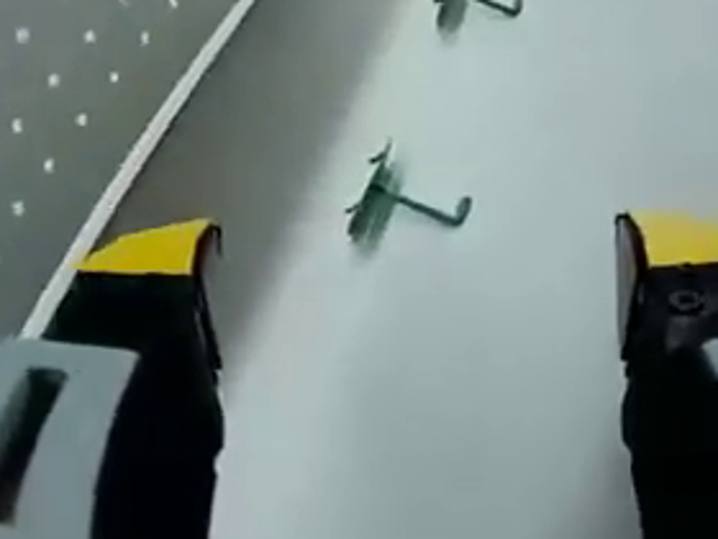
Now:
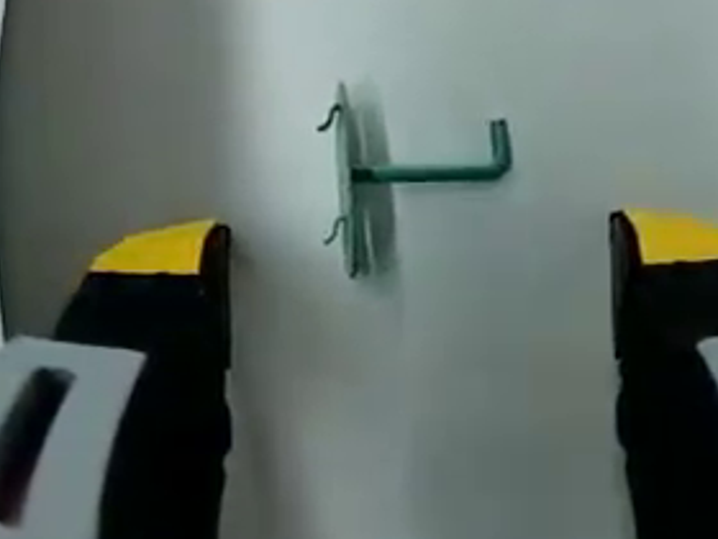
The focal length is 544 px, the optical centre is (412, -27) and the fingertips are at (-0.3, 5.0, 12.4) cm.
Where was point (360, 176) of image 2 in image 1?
[377, 189]
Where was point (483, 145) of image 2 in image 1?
[452, 205]
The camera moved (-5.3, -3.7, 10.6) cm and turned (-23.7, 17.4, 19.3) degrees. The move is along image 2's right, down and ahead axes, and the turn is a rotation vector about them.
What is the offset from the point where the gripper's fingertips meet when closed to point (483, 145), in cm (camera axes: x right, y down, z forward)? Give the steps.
Match in image 1: (452, 205)
Lens distortion: too large to triangulate
Depth ≈ 13.0 cm
Right of the camera ≈ 1.8 cm
Down from the camera ≈ 4.3 cm
From the fingertips = (right, down, depth) − fingertips = (1.8, 4.3, 13.0) − (-0.3, 5.0, 12.4) = (2.1, -0.7, 0.6) cm
Between the fingers? maybe
